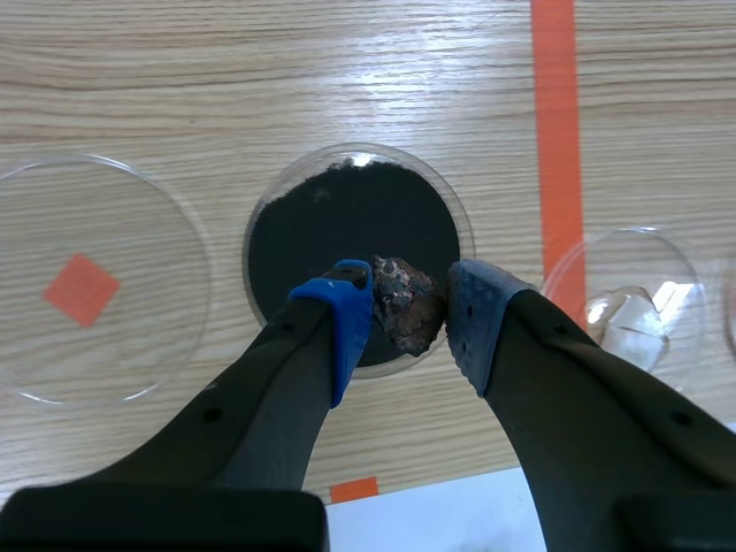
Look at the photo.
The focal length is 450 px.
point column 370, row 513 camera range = 19.2cm
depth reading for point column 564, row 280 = 19.9cm
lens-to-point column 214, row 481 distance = 6.4cm
